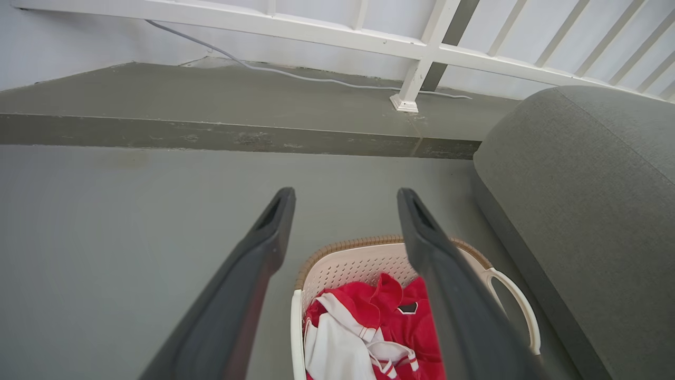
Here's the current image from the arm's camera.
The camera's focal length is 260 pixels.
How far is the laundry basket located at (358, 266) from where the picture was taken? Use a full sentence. The laundry basket located at (358, 266) has a depth from the camera of 38.1 cm.
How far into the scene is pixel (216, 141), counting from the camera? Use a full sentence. The distance between the lens and pixel (216, 141) is 56.4 cm.
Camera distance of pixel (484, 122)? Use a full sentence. Pixel (484, 122) appears at a camera distance of 81.2 cm.
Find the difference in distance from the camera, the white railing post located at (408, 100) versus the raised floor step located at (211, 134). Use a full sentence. Measured from the camera, the white railing post located at (408, 100) sits behind the raised floor step located at (211, 134) by 18.7 cm.
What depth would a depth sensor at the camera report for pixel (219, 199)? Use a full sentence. The camera's distance to pixel (219, 199) comes out to 50.0 cm.
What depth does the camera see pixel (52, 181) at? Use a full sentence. In this image, the depth of pixel (52, 181) is roughly 44.3 cm.
